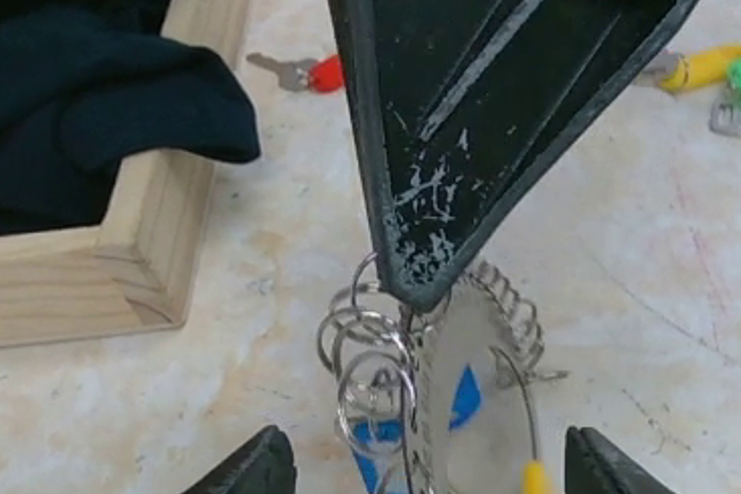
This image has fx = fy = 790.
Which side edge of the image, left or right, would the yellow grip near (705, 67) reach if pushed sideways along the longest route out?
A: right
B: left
B: left
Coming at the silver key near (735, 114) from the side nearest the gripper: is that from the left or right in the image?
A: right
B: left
B: left
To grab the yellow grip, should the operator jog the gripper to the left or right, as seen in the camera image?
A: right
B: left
A: right
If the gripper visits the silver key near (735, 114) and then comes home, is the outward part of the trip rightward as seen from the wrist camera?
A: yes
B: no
A: yes
